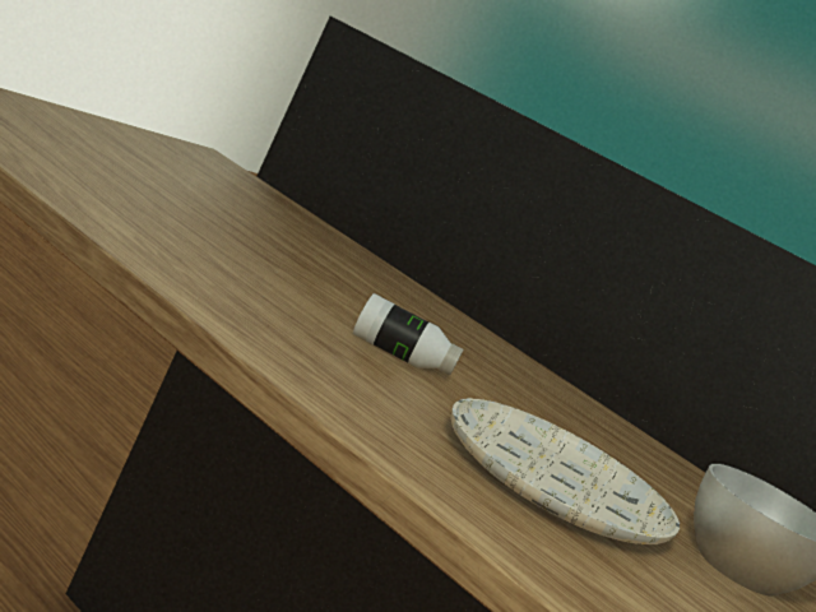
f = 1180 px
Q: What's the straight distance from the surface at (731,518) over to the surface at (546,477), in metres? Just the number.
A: 0.159
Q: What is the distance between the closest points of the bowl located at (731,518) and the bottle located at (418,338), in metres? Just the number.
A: 0.263
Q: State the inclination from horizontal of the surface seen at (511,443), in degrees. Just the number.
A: 0
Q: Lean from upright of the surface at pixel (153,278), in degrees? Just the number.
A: 90
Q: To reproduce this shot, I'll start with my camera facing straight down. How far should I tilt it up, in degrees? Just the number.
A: 78
